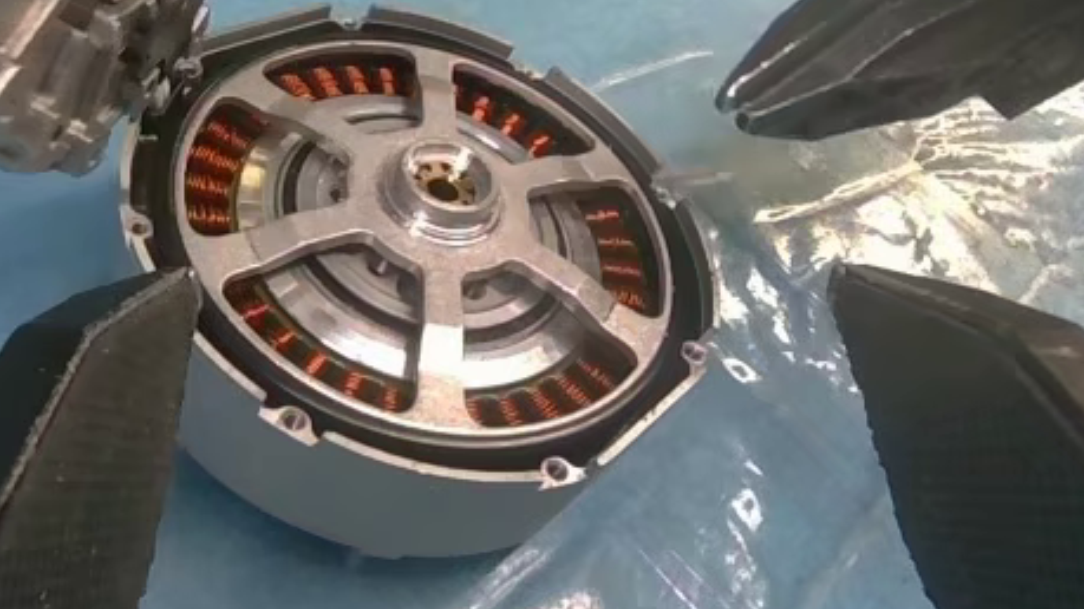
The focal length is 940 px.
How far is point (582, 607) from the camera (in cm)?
14.6
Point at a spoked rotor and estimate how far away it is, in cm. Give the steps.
Pixel: (423, 263)
Edges: (171, 113), (621, 450)
Span in pixels = √((621 − 171)² + (450 − 113)²) = 562 px
True span ≈ 8.1 cm
Distance = focal length × true span ÷ span in pixels = 940 × 8.1 ÷ 562 = 13.5 cm
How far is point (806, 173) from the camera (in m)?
0.252
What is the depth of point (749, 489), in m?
0.172
